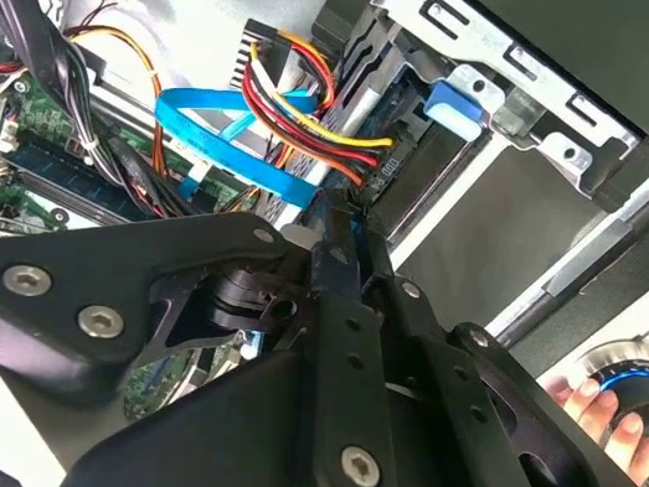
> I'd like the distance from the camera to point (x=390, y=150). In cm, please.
Point (x=390, y=150) sits about 14.6 cm away.
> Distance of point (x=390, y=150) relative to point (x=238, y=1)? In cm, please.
Roughly 17.3 cm.
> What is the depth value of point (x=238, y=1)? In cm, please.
Looks like 26.8 cm.
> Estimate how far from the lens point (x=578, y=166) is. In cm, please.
That's 14.9 cm.
